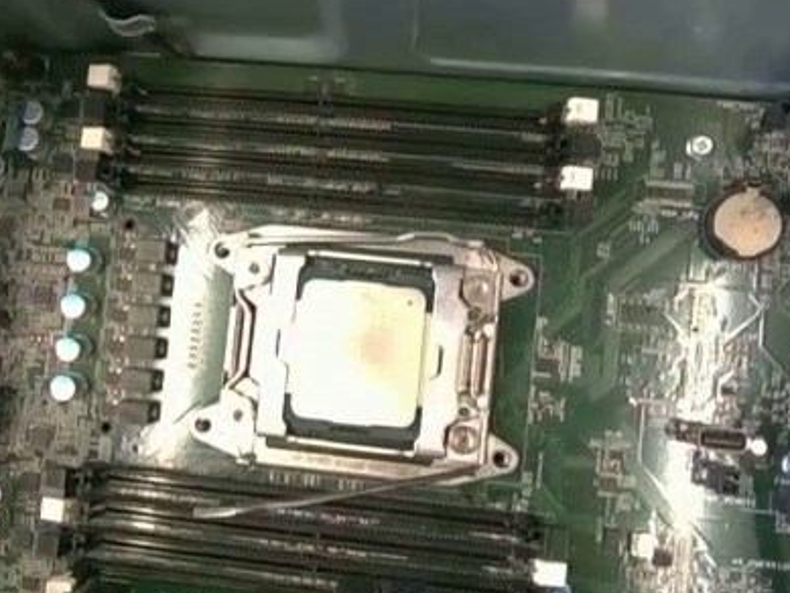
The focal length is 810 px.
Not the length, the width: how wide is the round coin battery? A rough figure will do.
2 cm
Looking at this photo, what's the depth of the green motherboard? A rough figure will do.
25 cm
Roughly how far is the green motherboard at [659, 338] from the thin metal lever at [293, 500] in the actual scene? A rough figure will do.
12 cm
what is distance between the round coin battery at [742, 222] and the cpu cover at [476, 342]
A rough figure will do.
9 cm
